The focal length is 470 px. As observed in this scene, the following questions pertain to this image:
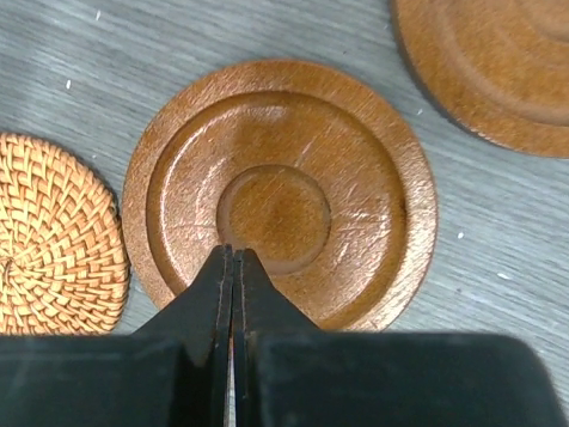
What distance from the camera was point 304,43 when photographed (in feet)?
0.522

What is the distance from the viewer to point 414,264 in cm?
16.5

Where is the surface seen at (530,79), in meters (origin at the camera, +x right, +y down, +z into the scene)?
(0.075, -0.041, 0.150)

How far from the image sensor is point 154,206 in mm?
168

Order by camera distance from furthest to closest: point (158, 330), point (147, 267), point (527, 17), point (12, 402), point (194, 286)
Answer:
point (147, 267), point (527, 17), point (194, 286), point (158, 330), point (12, 402)

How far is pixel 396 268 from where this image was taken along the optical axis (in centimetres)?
16.6

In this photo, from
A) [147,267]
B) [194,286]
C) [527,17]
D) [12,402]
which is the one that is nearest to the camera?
[12,402]

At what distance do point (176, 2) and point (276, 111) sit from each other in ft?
0.172

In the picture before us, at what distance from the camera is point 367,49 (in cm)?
15.9

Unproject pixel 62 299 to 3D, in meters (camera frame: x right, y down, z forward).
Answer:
(-0.089, 0.034, 0.180)

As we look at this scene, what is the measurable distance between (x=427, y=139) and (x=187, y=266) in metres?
0.097

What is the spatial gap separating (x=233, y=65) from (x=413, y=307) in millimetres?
109

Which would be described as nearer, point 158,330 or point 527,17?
point 158,330

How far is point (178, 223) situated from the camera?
0.169m

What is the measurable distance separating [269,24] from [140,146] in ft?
0.200

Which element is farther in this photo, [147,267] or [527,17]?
[147,267]

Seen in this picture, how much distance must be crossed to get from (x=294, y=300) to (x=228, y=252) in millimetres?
44

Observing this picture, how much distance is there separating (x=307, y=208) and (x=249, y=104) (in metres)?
0.040

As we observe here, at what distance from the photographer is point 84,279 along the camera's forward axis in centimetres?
17.8

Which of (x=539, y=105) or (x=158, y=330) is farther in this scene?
(x=539, y=105)

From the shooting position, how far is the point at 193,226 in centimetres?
17.0

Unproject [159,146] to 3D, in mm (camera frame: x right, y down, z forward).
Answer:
(-44, -23, 160)

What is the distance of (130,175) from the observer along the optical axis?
163mm
